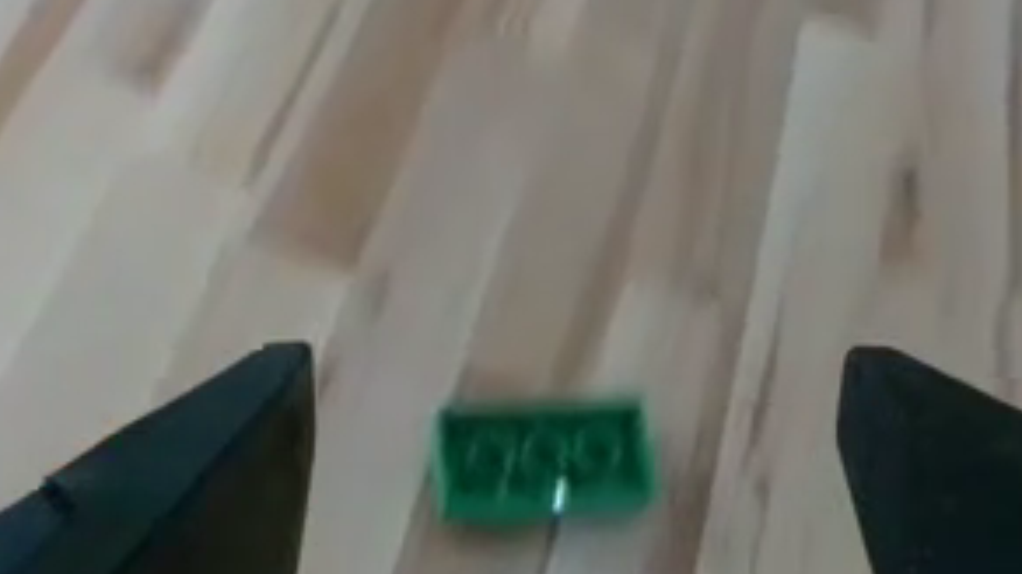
- From this photo, how wide is the block at (537,460)? Give it in centimetres.
- Looks like 3.4 cm.
- What's the physical length of the block at (537,460)? Give it in centimetres.
- Best guess, 6.7 cm.
- How far from the camera would you say the block at (537,460) is? Give it in centimetres.
- That's 34.3 cm.
